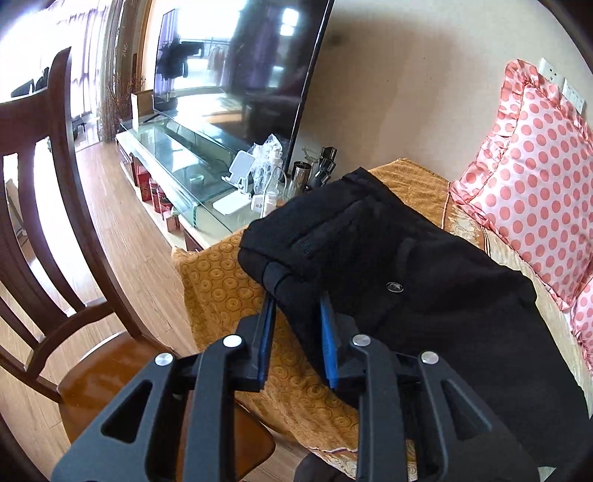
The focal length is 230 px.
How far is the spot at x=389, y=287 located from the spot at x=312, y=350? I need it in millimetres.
~84 mm
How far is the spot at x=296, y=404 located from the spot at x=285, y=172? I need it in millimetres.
~617 mm
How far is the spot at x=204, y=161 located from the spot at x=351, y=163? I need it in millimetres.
~591 mm
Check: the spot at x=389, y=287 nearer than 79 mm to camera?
no
